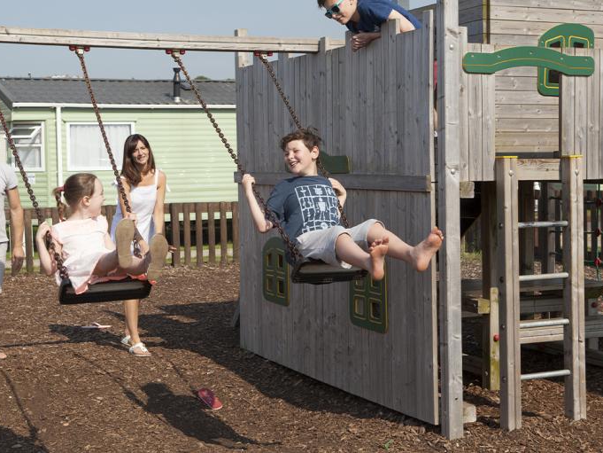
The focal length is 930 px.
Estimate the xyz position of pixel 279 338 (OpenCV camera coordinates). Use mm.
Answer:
(-214, 1075, 8929)

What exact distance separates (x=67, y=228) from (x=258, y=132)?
3517mm

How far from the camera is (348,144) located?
300 inches

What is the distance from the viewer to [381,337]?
720 centimetres

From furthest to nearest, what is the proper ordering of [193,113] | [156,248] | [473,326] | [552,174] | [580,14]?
[193,113] → [473,326] → [580,14] → [552,174] → [156,248]

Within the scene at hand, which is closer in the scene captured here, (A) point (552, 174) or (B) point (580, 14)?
(A) point (552, 174)

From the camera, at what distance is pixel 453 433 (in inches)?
257

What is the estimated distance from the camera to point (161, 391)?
26.4 feet

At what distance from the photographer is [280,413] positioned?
7.48 meters

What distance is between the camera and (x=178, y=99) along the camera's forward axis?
21882mm

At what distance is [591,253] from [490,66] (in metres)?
11.8

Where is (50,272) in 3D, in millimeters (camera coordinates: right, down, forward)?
(-1616, 297, 5918)

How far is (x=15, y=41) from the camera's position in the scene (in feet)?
21.6

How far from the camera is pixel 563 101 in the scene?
6.96 m

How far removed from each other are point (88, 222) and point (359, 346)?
2541mm

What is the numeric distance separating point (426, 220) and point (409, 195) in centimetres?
32

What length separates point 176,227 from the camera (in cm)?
1653

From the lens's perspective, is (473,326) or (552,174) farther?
(473,326)

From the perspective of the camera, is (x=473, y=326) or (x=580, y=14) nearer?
(x=580, y=14)

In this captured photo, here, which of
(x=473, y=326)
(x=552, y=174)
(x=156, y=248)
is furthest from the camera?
(x=473, y=326)

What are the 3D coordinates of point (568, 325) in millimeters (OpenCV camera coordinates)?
(1970, 734, 6943)

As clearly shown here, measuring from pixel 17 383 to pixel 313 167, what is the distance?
11.7 feet

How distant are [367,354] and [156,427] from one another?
1753 mm
